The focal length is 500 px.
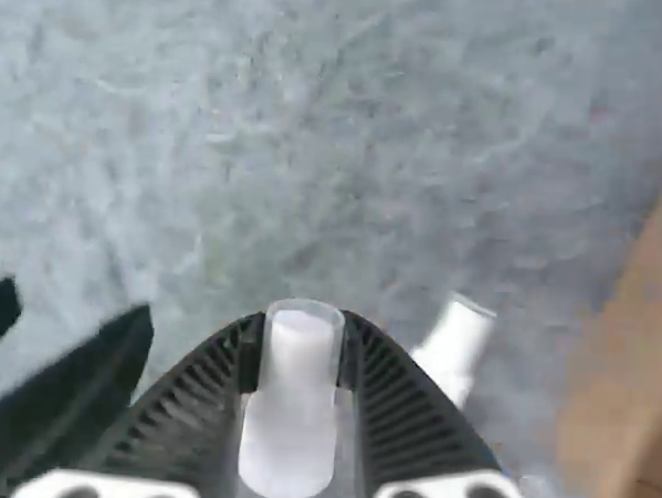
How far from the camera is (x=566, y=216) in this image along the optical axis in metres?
0.182

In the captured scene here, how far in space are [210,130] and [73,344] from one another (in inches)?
4.23

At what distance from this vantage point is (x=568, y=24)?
0.624ft

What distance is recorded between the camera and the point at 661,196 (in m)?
0.173

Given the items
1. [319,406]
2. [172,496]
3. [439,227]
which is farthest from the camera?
[439,227]

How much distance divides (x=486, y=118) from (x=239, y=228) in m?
0.106

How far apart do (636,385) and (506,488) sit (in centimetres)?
7.9

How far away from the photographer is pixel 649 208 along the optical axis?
176 mm

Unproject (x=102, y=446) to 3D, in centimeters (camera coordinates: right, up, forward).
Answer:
(-3.8, -3.3, 8.3)

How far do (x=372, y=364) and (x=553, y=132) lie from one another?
125mm

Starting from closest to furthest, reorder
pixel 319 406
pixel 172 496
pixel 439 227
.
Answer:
pixel 172 496 < pixel 319 406 < pixel 439 227

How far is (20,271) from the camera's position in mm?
221

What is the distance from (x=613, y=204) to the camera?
0.179 m

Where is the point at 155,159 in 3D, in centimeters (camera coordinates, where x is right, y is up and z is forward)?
(-7.4, 3.8, 21.2)

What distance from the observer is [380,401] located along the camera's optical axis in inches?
3.99

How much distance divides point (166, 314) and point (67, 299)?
4.6 centimetres

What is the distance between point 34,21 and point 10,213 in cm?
9.0

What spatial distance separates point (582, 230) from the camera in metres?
0.180

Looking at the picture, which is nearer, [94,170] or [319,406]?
[319,406]

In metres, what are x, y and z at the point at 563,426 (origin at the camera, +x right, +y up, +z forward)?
(0.078, -0.060, 0.168)

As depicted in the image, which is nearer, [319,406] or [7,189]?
[319,406]

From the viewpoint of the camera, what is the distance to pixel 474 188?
18.9 cm

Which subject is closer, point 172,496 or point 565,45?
point 172,496
